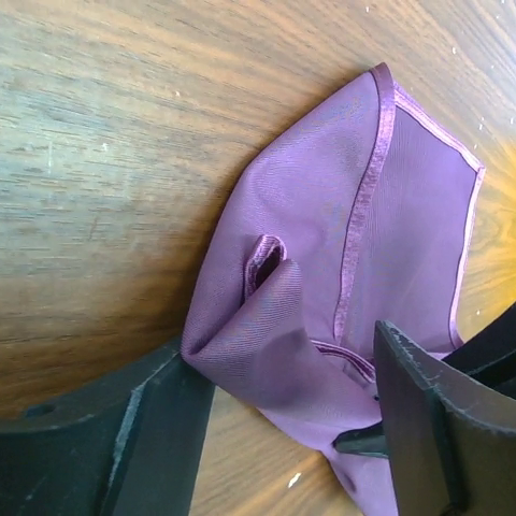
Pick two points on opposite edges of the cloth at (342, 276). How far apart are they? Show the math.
True size: about 18.3 cm
Endpoints: (283, 430), (411, 98)
Apparent size = sqrt((411 - 283)^2 + (430 - 98)^2) = 356 px
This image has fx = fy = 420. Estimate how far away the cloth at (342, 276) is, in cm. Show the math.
Distance = focal length * true size / apparent size = 420 * 18.3 / 356 = 21.6 cm
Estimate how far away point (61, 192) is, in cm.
10.7
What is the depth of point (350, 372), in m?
0.204
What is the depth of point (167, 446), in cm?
9.5
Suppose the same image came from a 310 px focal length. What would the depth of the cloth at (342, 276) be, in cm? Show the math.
Distance = focal length * true size / apparent size = 310 * 18.3 / 356 = 15.9 cm
